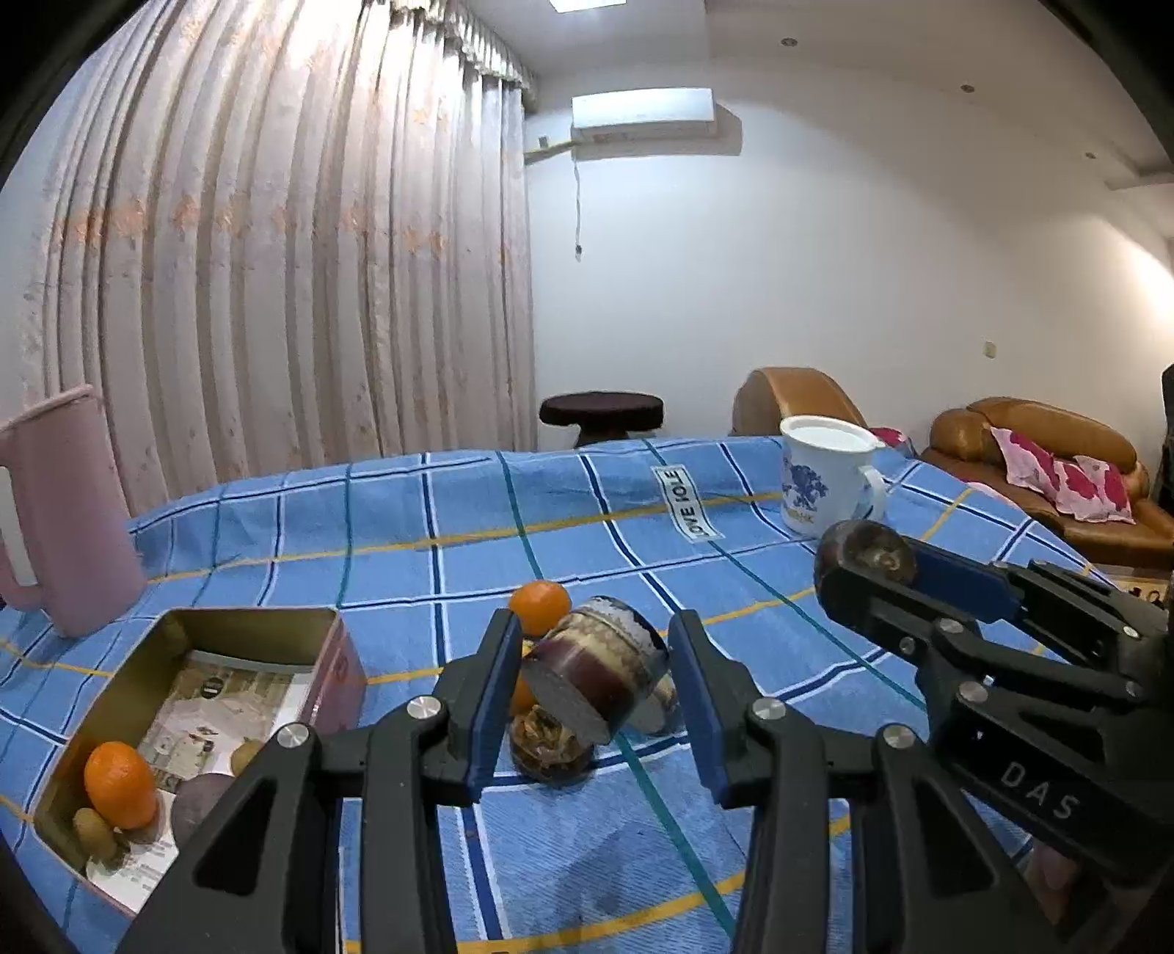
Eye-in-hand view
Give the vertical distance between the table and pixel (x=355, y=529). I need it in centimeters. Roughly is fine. 2cm
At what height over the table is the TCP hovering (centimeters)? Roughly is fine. 9cm
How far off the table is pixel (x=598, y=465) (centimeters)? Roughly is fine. 5cm
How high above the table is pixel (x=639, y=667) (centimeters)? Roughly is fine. 10cm
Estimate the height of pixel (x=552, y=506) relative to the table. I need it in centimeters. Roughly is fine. 2cm
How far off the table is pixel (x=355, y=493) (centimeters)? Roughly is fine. 5cm
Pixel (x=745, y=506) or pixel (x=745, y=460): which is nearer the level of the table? pixel (x=745, y=506)
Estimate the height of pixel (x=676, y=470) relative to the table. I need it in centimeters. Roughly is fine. 4cm
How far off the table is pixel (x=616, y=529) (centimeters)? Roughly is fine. 0cm
